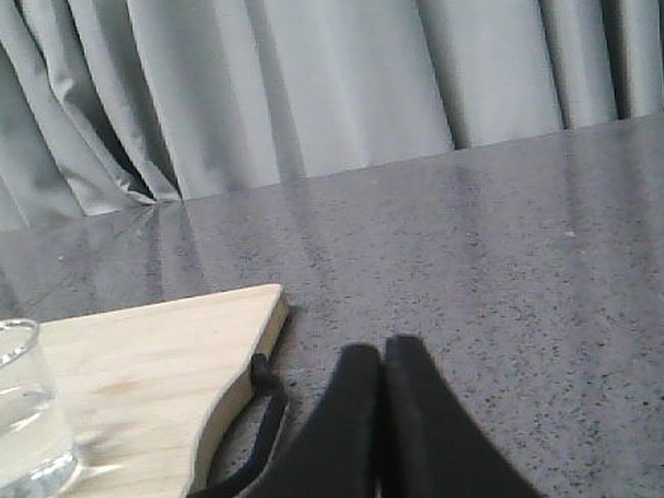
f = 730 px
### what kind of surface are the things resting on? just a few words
a dark grey speckled countertop

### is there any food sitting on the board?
no, there's no food on it.

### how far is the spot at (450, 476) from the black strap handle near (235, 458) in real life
10.3 inches

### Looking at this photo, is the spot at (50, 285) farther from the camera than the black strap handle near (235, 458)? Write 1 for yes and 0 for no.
1

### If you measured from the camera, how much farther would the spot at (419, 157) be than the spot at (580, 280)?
13.5 inches

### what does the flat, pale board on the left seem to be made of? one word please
wood

